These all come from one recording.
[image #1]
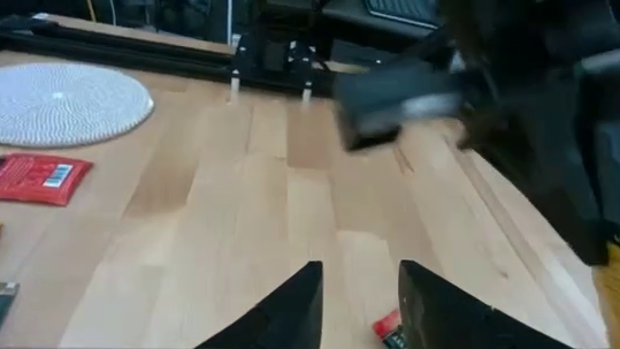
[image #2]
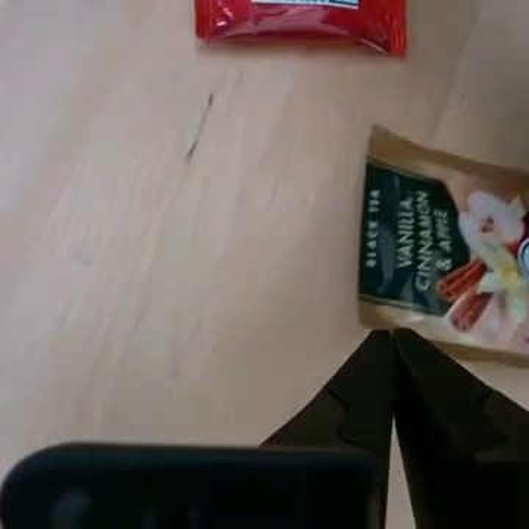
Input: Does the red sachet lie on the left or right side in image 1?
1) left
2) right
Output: 1
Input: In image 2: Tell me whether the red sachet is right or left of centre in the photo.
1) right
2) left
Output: 1
